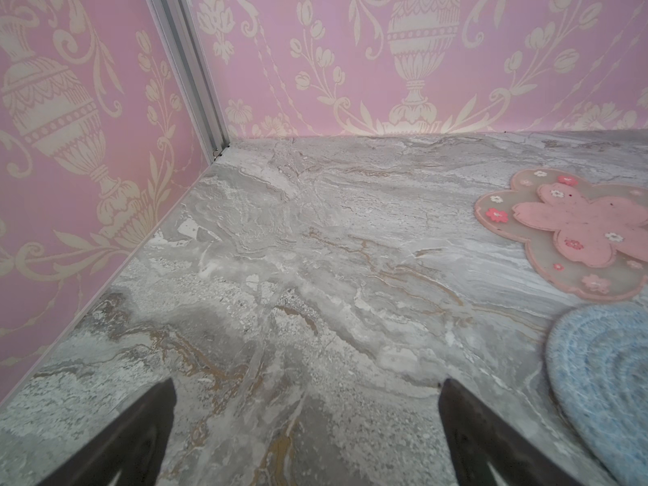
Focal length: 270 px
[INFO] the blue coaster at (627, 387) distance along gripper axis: 3.1 centimetres
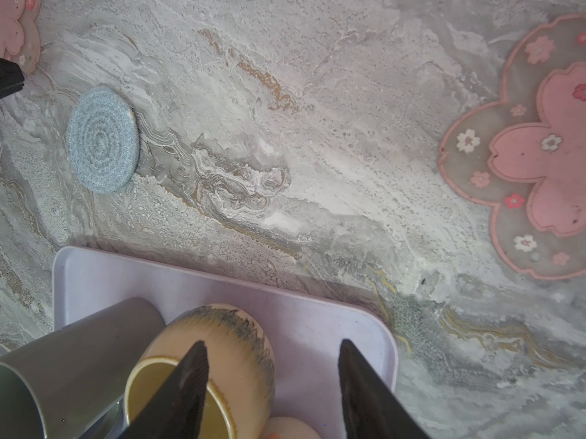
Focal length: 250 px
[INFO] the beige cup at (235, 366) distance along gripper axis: 4.0 centimetres
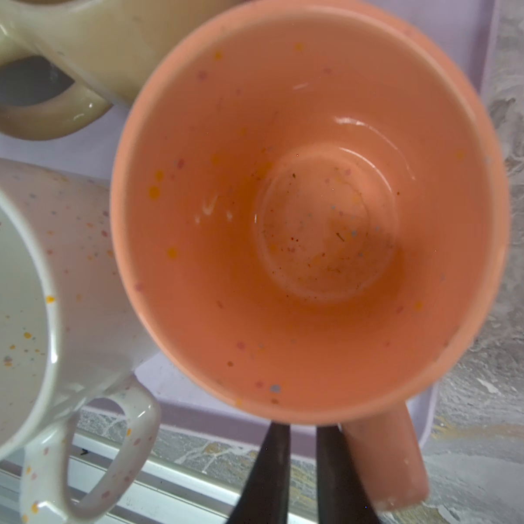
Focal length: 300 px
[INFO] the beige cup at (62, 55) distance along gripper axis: 4.3 centimetres
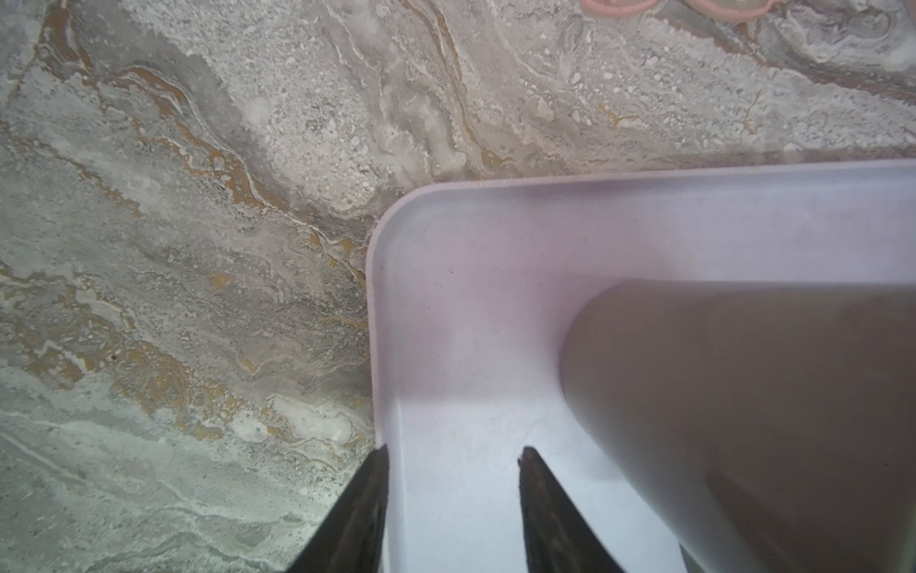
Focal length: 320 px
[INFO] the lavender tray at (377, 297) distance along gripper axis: 6.1 centimetres
